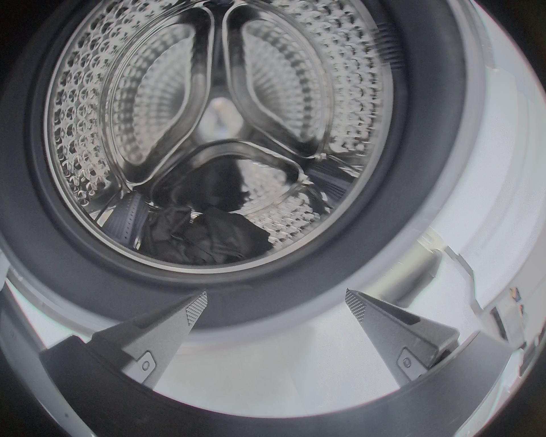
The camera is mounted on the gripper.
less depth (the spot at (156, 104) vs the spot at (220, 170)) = the spot at (156, 104)
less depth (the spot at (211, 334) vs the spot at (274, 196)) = the spot at (211, 334)
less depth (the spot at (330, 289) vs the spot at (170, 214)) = the spot at (330, 289)
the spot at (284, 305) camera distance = 14 cm
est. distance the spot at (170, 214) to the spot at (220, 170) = 14 cm
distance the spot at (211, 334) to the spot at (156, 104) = 35 cm
